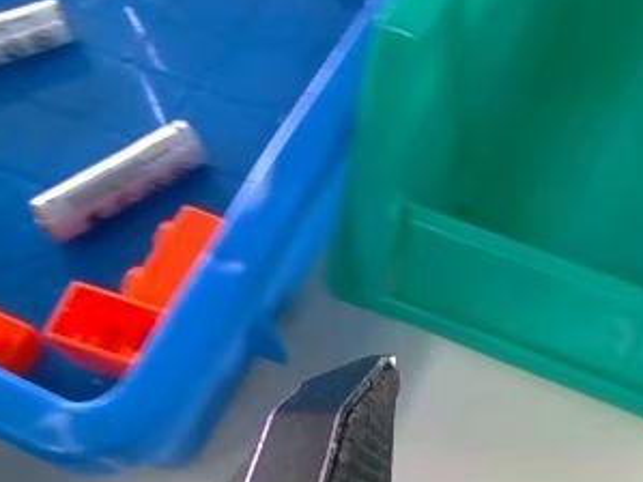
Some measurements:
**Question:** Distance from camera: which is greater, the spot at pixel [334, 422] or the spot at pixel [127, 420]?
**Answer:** spot at pixel [127, 420]

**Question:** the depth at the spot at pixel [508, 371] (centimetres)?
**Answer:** 20.8

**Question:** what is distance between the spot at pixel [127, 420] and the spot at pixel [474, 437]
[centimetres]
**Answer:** 8.5

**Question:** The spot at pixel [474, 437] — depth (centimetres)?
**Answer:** 20.0

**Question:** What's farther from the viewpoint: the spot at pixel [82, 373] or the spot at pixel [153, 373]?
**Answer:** spot at pixel [82, 373]

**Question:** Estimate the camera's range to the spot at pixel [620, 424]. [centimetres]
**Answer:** 19.8

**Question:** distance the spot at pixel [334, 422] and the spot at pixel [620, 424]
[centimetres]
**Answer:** 14.5

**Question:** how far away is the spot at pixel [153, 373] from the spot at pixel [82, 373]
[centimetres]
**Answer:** 6.2

